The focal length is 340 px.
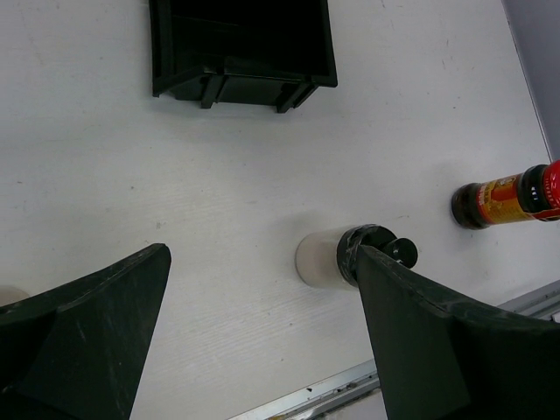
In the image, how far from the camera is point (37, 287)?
299mm

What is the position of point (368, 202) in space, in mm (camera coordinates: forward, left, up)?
(437, -121, 14)

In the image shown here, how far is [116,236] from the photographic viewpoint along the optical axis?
1.077ft

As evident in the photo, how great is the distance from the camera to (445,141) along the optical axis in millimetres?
502

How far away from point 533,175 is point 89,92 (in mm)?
483

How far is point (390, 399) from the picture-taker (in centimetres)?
10.7

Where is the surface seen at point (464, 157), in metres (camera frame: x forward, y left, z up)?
(0.511, -0.286, 0.084)

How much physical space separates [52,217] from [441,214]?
467 mm

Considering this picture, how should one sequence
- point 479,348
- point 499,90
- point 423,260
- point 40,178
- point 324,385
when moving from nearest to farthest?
point 479,348 → point 40,178 → point 324,385 → point 423,260 → point 499,90

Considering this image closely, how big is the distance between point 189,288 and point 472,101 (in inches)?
20.08

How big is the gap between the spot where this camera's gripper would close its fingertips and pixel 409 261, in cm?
16.7

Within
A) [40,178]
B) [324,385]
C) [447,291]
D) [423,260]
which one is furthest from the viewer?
[423,260]

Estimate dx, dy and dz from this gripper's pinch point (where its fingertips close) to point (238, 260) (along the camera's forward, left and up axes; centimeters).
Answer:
(21.7, 3.2, -3.3)

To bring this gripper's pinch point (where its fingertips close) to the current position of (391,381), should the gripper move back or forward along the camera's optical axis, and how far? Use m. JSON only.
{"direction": "back", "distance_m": 0.044}

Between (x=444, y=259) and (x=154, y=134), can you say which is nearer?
(x=154, y=134)

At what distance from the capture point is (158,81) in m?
0.329

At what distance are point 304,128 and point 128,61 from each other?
0.209 meters

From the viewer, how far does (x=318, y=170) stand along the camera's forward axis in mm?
419

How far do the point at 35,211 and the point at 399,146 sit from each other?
1.411 feet

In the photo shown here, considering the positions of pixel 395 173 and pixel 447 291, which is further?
pixel 395 173

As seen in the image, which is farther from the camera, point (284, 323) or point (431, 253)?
point (431, 253)

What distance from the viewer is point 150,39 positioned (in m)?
0.370

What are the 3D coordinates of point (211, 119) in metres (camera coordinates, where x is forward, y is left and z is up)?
(0.380, 0.069, 0.104)

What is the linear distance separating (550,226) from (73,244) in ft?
2.236

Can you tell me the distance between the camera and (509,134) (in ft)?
1.825

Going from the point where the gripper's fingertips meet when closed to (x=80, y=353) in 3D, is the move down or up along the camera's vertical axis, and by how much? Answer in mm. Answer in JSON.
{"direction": "down", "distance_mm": 18}

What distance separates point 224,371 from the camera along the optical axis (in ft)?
1.130
